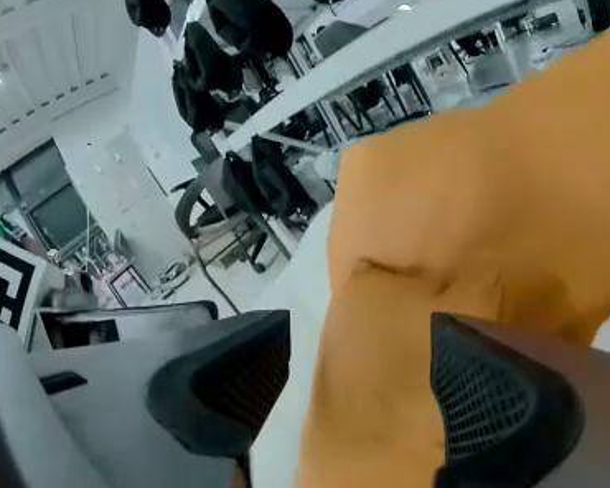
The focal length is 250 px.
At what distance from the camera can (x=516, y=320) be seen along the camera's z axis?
0.528 feet

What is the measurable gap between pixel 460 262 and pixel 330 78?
0.40 m

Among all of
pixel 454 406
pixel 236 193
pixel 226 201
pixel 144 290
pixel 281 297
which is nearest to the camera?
pixel 454 406

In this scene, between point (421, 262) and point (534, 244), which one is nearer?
point (534, 244)

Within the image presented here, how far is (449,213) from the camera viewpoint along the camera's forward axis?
0.735ft

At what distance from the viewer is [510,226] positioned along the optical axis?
0.564ft

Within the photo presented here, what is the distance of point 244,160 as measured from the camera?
813mm

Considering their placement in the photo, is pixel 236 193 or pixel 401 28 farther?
pixel 236 193

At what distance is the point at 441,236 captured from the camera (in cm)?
23.1

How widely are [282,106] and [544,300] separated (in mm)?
598

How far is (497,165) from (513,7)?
0.829 ft

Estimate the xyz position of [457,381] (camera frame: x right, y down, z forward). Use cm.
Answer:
(4.9, 5.0, 7.3)

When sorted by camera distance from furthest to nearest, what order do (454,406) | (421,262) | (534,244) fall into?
1. (421,262)
2. (534,244)
3. (454,406)

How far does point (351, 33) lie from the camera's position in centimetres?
119.1

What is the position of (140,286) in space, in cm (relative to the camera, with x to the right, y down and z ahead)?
(-202.6, 57.0, 296.0)

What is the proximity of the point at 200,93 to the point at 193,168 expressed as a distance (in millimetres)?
3172

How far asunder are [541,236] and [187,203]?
4.738 ft

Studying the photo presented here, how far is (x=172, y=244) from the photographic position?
3327 mm

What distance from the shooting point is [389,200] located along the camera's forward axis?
299 mm

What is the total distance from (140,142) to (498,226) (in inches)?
158.33

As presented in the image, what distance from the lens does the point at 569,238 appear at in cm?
13.1

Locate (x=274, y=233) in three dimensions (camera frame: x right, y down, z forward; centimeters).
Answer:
(-12.3, -4.2, 101.9)

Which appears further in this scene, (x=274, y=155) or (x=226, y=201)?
(x=226, y=201)
